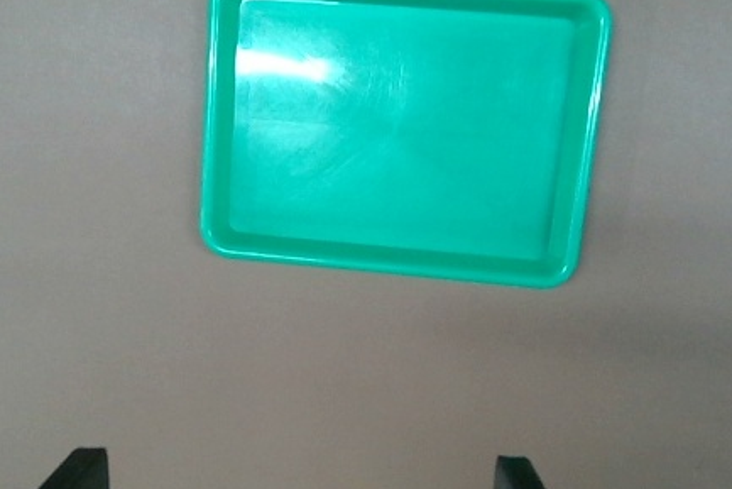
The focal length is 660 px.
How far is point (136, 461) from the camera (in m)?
0.668
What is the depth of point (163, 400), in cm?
65.3
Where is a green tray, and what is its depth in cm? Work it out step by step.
Pixel: (403, 124)
Opposite edges: (207, 114), (593, 140)
Size in the image = √((593 - 207)² + (140 - 114)²) = 387 px
True size ≈ 33.6 cm
Distance from the camera = focal length · true size / size in the image = 660 · 33.6 / 387 = 57.3 cm
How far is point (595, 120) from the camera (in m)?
0.554
